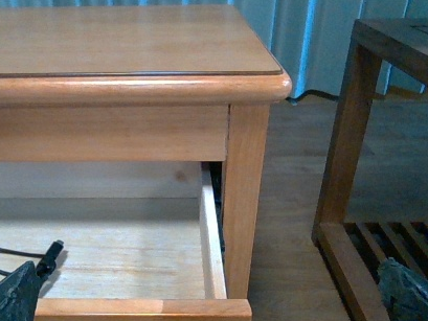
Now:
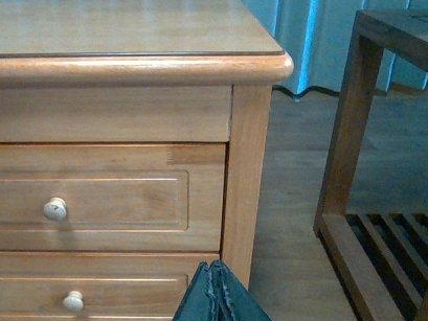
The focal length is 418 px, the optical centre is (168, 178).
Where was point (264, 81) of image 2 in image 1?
[261, 101]
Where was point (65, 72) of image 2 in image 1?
[57, 92]
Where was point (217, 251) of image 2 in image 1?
hidden
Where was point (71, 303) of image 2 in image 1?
out of view
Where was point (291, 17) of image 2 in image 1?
[288, 20]
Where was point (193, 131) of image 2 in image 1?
[189, 150]
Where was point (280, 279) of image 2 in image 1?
[278, 290]
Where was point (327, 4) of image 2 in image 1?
[324, 8]
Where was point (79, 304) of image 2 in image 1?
out of view
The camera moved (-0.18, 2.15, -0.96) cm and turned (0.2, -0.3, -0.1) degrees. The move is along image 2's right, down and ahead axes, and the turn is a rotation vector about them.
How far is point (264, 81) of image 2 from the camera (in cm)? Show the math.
Same point in image 1: (261, 101)
Lens distortion: small
Corrected for the turn = (261, 101) rotated by (-0.2, 0.3, 0.1) degrees = (263, 103)
Disparity in y = 103 - 81 = 22 px
Pixels from centre = 103 - 178 = -75 px
Depth = (focal length × move down - pixels from centre × move ahead) / disparity = (418 × 2.15 - (-75) × (-0.96)) / 22 = (898.7 - 72) / 22 = 826.7 / 22 = 37.6 cm
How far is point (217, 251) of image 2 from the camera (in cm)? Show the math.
Same point in image 1: hidden, so can't triangulate
Depth by eye ≈ 50.3 cm
